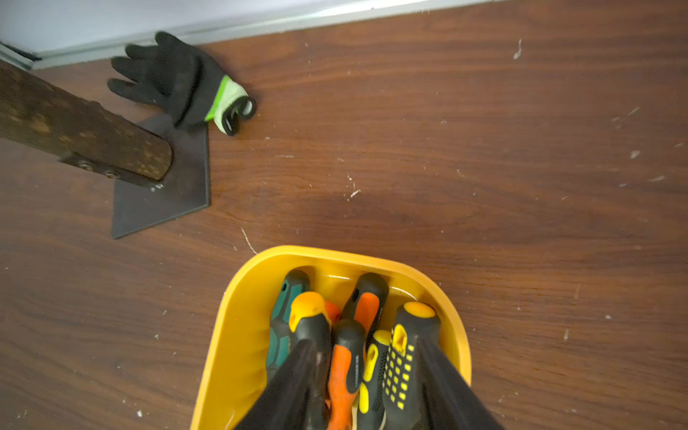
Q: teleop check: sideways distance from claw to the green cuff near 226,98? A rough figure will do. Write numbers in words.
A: Left fifteen centimetres.
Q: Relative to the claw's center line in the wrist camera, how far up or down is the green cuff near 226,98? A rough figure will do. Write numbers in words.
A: Up eight centimetres.
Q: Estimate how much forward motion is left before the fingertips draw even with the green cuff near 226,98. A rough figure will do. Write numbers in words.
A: Twenty-four centimetres.
